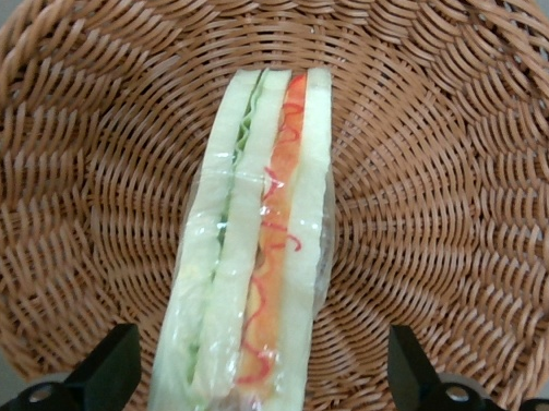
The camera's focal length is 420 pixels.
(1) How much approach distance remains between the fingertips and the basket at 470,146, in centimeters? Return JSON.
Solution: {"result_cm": 7.0}
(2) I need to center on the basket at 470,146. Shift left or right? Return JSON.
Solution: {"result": "right"}
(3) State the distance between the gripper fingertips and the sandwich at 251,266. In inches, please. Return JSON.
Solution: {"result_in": 1.3}
